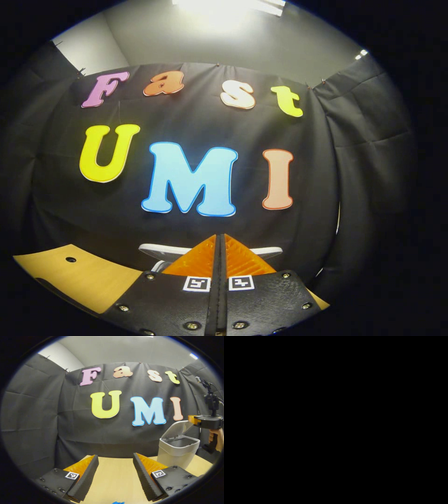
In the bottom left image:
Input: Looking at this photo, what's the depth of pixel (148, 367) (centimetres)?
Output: Roughly 66.8 centimetres from the viewpoint.
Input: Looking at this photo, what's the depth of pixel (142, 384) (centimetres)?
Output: Roughly 67.5 centimetres from the viewpoint.
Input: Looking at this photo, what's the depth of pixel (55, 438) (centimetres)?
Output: Roughly 81.4 centimetres from the viewpoint.
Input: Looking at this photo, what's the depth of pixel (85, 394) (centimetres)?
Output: Roughly 82.3 centimetres from the viewpoint.
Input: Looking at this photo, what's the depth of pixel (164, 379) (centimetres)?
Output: Roughly 62.3 centimetres from the viewpoint.
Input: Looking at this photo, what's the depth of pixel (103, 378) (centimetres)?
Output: Roughly 78.4 centimetres from the viewpoint.
